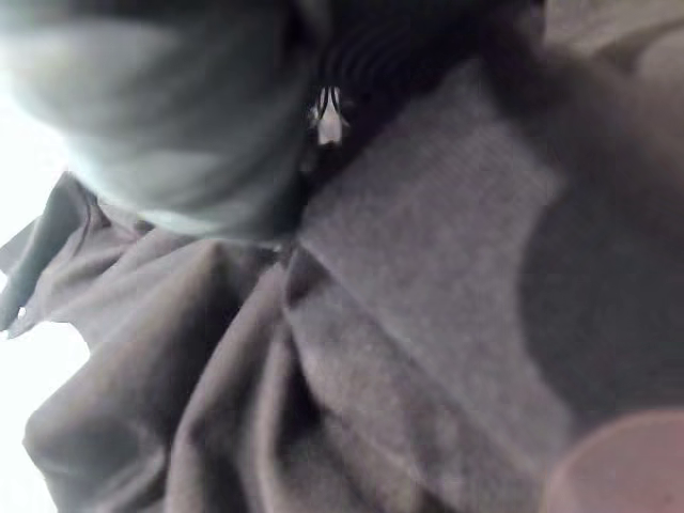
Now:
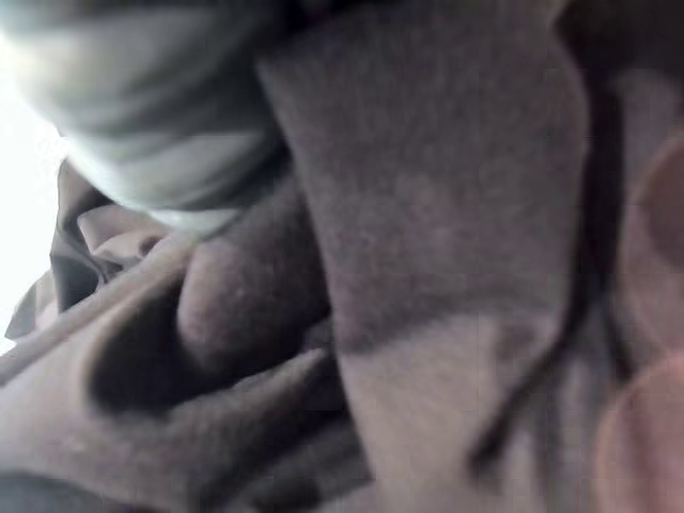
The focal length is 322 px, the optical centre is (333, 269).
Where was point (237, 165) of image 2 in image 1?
moved
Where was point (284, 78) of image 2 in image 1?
moved
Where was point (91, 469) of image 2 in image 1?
out of view
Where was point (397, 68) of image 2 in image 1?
moved
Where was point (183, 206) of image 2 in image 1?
on the gripper
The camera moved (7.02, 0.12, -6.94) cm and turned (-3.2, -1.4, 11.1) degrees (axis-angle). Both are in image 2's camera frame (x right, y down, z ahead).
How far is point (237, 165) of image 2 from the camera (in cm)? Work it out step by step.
Same point in image 1: it moved, so can't triangulate
Depth by eye ≈ 6.1 cm
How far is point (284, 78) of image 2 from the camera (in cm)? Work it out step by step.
Same point in image 1: it moved, so can't triangulate
Depth by eye ≈ 5.2 cm
